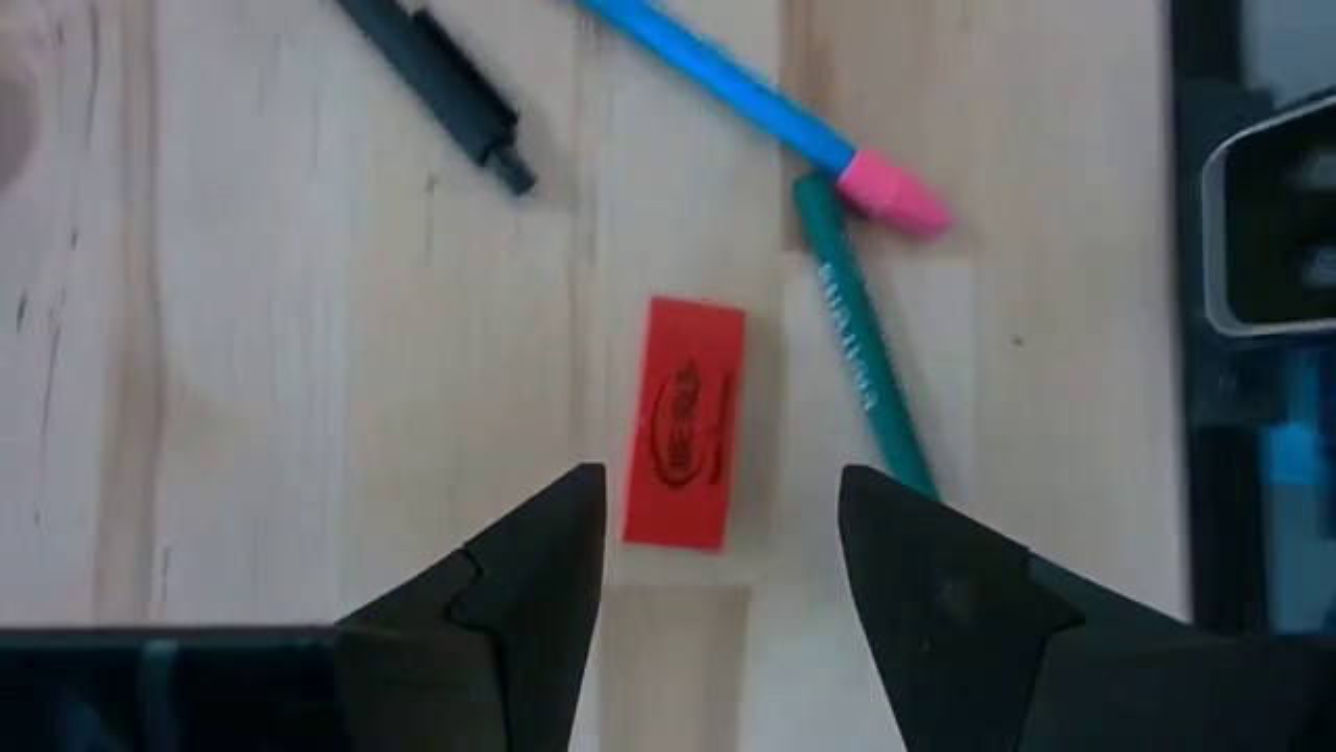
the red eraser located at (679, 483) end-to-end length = 4.9 centimeters
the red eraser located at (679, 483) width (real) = 2.0 centimeters
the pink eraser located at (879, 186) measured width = 1.1 centimeters
